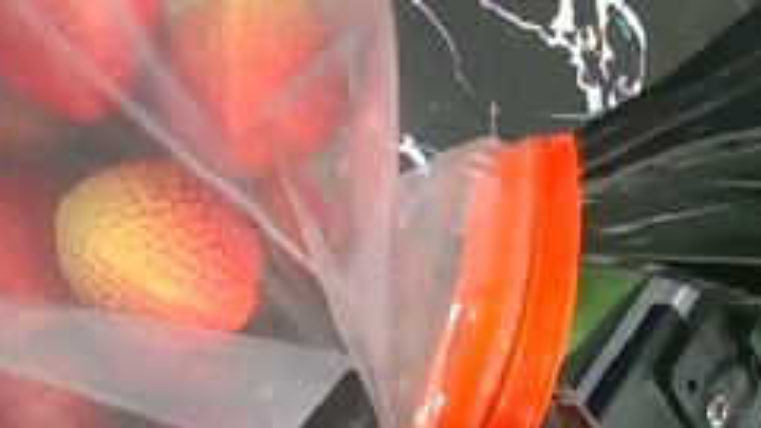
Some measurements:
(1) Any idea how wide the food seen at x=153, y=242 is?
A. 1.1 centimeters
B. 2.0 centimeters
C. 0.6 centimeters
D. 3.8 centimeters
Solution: D.
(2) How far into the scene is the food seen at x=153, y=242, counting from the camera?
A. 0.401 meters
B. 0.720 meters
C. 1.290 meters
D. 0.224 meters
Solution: D.
